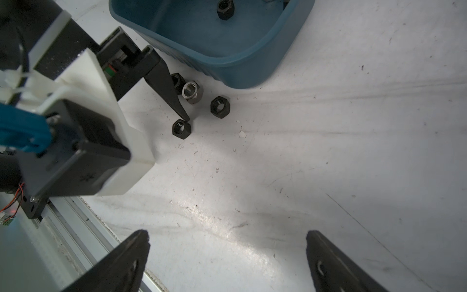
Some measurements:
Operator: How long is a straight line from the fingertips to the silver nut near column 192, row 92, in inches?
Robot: I estimate 6.8 inches.
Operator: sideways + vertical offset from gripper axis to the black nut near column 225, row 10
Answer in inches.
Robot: In the end effector's frame, pointing the fingers straight at the black nut near column 225, row 10 calls for a shift of 0.2 inches left and 5.6 inches up.
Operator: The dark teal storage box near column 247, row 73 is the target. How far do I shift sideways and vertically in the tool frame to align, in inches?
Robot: It's 0.7 inches right and 3.0 inches up.
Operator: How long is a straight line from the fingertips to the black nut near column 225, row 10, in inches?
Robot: I estimate 9.8 inches.
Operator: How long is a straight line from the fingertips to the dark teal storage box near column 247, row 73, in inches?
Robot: I estimate 5.2 inches.
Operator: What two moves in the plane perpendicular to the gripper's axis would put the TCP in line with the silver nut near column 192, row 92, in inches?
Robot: It's 1.9 inches left and 2.0 inches up in the gripper's frame.
